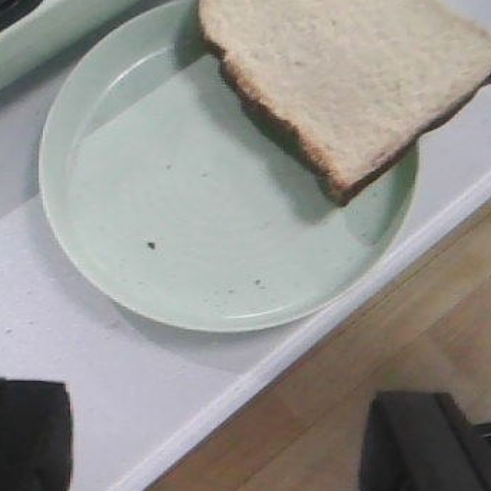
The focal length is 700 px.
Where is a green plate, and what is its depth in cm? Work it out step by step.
Position in the image: (185, 208)
Edges: (62, 88), (351, 284)
Apparent size = sqrt((351 - 62)**2 + (284 - 88)**2) = 349 px
True size ~ 17.6 cm
Depth = focal length * true size / apparent size = 700 * 17.6 / 349 = 35.3 cm
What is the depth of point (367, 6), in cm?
35.4
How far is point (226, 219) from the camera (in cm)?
34.8
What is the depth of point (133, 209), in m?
0.35
